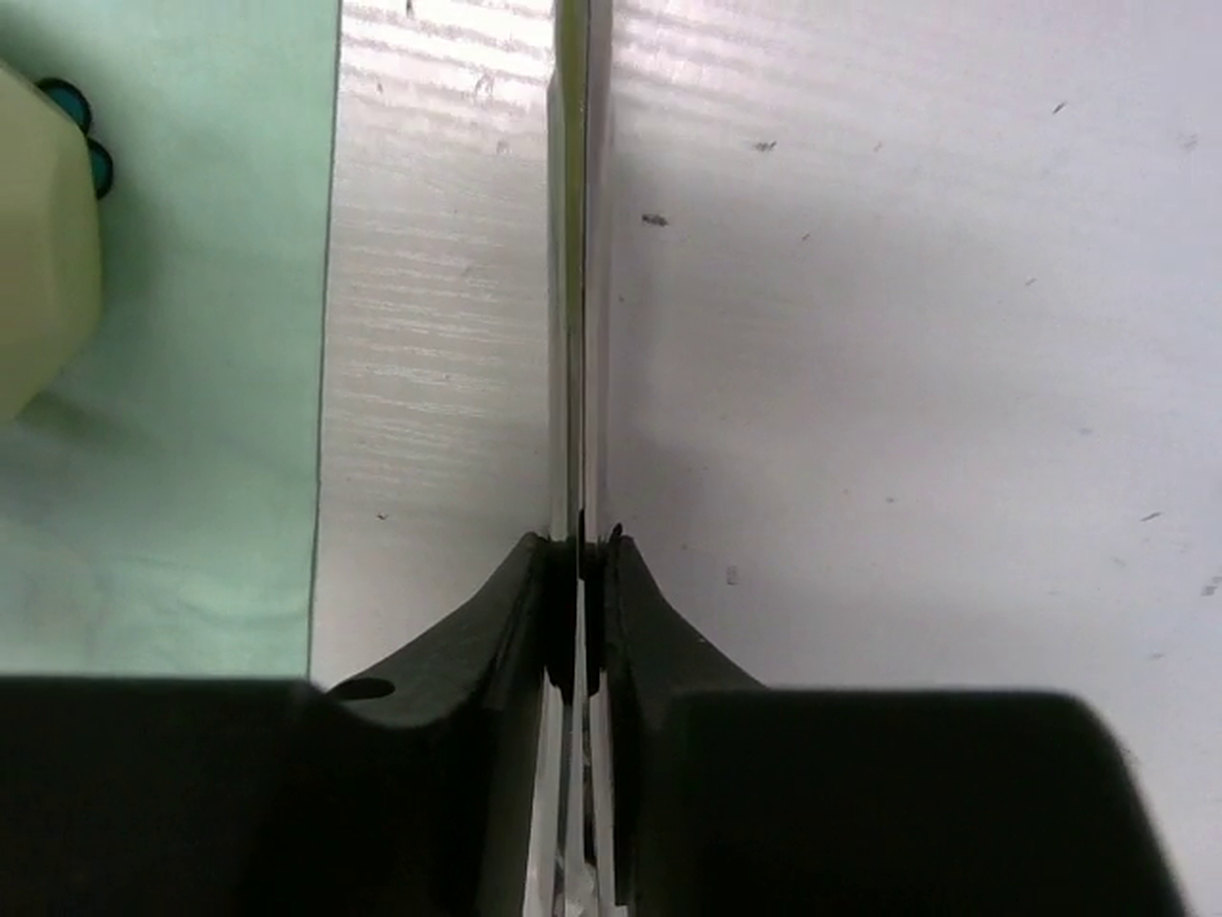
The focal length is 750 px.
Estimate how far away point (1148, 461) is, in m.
0.15
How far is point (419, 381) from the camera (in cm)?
14.1
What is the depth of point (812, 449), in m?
0.15
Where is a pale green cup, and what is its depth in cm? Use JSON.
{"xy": [29, 230], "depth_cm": 10.4}
